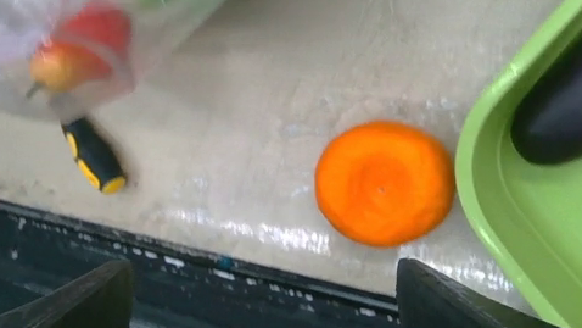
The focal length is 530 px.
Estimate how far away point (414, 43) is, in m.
0.349
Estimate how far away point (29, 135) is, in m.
0.486
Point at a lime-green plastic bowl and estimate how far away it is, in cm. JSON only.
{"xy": [576, 223], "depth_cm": 31.4}
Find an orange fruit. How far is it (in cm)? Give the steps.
Position in the image: (382, 183)
Opposite edges: (384, 121), (384, 246)
Apparent span = 246 − 121 = 125 px
True span ≈ 7.4 cm
Distance from the camera = focal length × true span / apparent span = 530 × 7.4 / 125 = 31.4 cm
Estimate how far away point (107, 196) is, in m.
0.456
